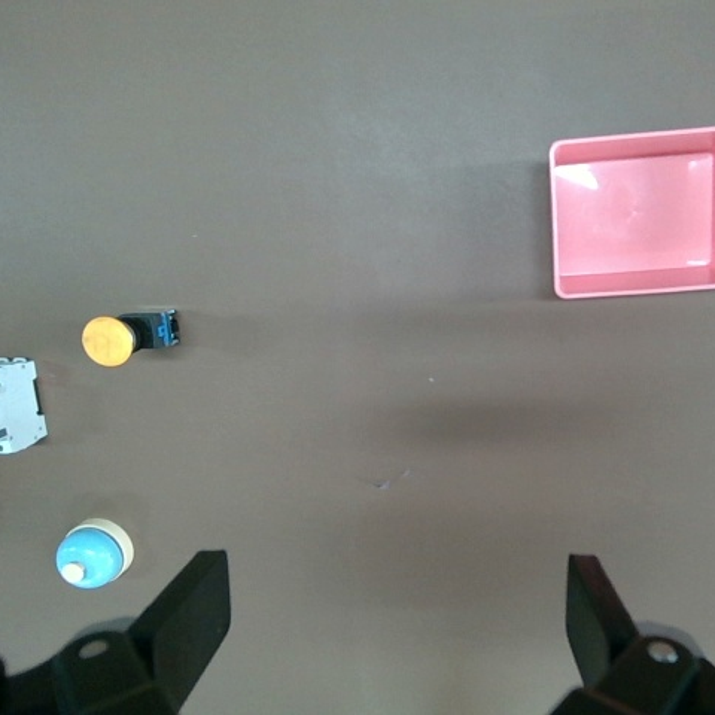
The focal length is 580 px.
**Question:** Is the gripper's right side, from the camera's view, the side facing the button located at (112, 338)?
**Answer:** no

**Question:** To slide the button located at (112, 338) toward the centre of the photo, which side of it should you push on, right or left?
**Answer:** left

